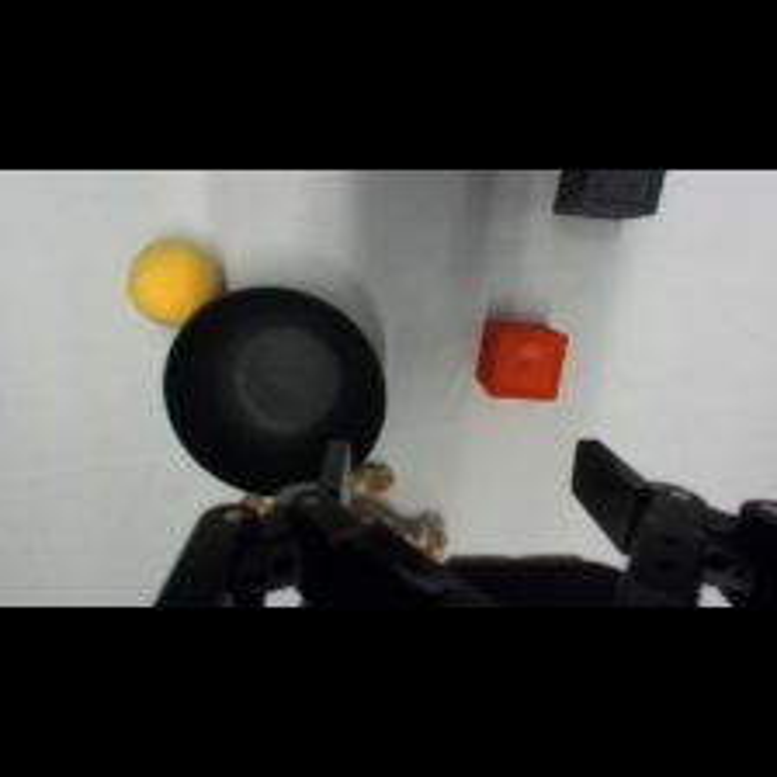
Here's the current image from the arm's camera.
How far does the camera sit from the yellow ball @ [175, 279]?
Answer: 310 millimeters
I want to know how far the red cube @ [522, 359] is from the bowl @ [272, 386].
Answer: 220 millimeters
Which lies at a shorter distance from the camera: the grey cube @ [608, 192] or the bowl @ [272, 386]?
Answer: The grey cube
